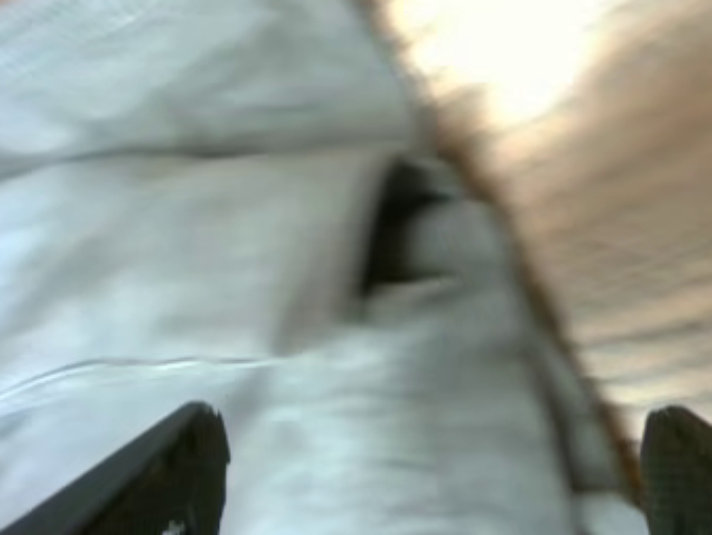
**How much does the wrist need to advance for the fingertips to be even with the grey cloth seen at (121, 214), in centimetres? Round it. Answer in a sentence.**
The remaining forward travel before the fingers are even with the grey cloth seen at (121, 214) is 9 centimetres.

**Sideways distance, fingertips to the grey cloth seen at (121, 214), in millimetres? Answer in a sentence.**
Lining my fingers up with the grey cloth seen at (121, 214) takes a sideways move of 84 millimetres left.

